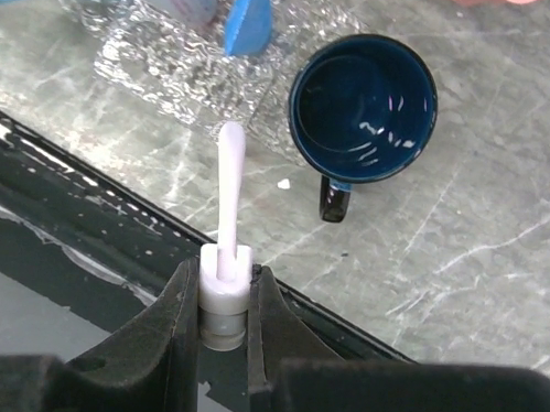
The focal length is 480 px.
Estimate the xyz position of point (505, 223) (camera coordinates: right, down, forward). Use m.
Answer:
(0.189, 0.014, 0.404)

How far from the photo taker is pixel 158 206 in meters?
0.394

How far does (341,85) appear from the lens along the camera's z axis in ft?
1.188

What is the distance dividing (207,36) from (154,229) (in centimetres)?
16.1

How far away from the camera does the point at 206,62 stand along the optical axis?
36.6 centimetres

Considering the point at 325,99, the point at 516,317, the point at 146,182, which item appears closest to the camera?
the point at 325,99

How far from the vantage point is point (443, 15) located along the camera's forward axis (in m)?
0.363

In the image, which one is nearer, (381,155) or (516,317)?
(381,155)

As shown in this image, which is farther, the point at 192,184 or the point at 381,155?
the point at 192,184

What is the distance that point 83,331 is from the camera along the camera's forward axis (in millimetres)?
418

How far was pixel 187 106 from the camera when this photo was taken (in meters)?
0.374

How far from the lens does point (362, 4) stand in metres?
0.360

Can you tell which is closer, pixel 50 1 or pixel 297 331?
pixel 297 331

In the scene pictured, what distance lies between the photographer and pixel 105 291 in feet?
1.339

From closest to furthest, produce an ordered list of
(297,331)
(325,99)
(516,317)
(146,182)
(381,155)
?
(297,331)
(381,155)
(325,99)
(146,182)
(516,317)

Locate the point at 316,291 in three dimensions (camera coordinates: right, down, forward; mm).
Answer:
(35, 74, 416)

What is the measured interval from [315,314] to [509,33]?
0.884ft

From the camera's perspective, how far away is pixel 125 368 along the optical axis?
67 millimetres

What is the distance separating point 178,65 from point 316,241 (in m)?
0.181

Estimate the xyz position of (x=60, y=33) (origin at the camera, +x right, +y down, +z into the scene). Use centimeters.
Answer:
(-16.6, -13.3, 36.0)

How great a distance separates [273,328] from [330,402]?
0.197 ft

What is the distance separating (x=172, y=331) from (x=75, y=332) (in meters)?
0.378

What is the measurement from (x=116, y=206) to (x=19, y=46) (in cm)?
14.5
